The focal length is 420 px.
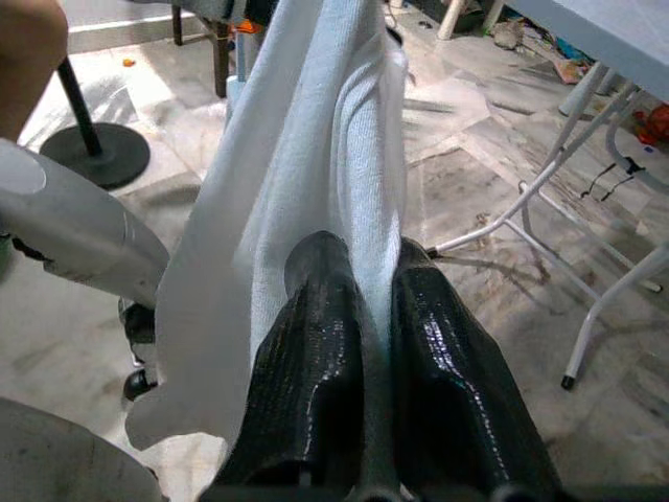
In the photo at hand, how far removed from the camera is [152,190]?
1213mm

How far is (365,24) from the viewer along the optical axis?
10.2 centimetres

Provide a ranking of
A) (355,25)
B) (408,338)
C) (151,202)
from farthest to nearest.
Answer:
(151,202) → (355,25) → (408,338)

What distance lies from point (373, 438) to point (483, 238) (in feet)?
4.345

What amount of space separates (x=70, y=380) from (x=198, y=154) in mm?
742

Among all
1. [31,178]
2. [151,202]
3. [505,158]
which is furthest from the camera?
[505,158]

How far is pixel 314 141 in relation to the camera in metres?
0.105

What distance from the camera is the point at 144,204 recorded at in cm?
117.7

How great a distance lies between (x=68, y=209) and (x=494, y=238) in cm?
119.7

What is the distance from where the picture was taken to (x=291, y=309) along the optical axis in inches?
2.65

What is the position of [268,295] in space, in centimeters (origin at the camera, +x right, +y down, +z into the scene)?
(-1.6, 1.2, 10.5)

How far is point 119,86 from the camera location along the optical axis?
149.1 centimetres

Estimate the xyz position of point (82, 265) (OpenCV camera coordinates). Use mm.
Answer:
(-241, 19, 405)

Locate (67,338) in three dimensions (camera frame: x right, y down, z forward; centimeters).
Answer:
(-57.9, 20.2, 92.1)

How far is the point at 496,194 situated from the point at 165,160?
108.7 centimetres

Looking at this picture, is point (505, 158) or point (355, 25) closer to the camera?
point (355, 25)

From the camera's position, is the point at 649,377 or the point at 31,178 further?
the point at 649,377

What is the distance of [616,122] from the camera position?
101.2 centimetres

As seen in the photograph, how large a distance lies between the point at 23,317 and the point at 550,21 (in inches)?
46.33

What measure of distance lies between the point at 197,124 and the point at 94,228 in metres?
1.133

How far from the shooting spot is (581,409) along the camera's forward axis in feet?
3.272

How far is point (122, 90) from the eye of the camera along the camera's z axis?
1480 mm

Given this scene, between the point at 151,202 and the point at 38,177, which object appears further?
the point at 151,202
